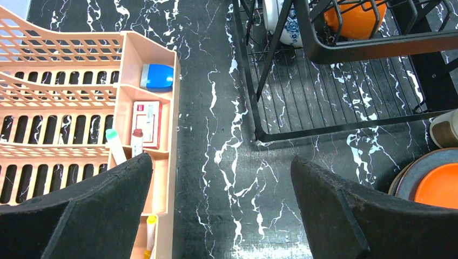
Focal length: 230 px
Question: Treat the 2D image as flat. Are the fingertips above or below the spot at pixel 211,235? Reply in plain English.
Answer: In the 2D image, the fingertips are above the spot at pixel 211,235.

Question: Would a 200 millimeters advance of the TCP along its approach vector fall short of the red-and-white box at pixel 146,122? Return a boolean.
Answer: False

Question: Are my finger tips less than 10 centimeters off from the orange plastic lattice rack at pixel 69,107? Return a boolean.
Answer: False

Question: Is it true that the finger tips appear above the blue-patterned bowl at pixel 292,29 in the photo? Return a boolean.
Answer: False.

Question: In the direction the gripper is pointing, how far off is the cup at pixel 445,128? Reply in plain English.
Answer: The gripper's remaining advance to be level with the cup at pixel 445,128 is 5.7 inches.

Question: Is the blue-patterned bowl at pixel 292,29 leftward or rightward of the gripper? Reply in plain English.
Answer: From the hand's current position, the blue-patterned bowl at pixel 292,29 is to the right.

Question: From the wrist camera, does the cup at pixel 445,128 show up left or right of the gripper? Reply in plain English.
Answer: The lateral correction needed for the cup at pixel 445,128 is to the right.

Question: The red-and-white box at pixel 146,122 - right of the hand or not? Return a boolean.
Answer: False

